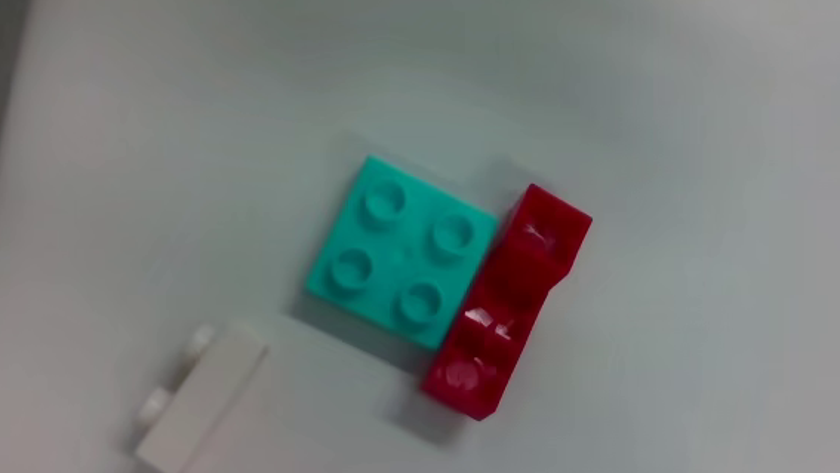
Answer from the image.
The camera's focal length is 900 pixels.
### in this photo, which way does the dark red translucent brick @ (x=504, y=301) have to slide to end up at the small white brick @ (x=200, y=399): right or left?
left

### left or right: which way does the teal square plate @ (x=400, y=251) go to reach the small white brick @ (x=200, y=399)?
left

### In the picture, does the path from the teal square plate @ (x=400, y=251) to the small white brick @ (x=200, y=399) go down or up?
down

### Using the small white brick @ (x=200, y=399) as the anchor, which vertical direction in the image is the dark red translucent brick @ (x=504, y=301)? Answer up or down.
up

